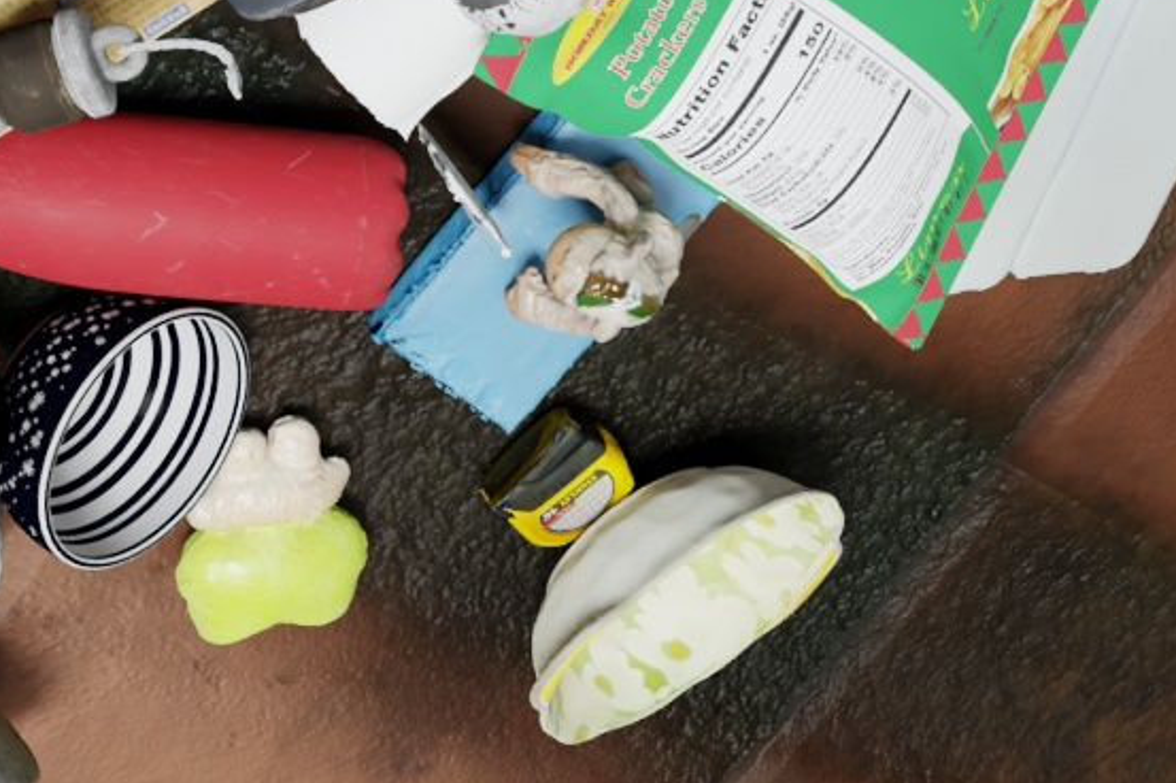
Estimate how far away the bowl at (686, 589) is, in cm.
99.8
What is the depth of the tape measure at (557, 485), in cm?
97.6
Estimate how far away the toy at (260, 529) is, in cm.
91.7
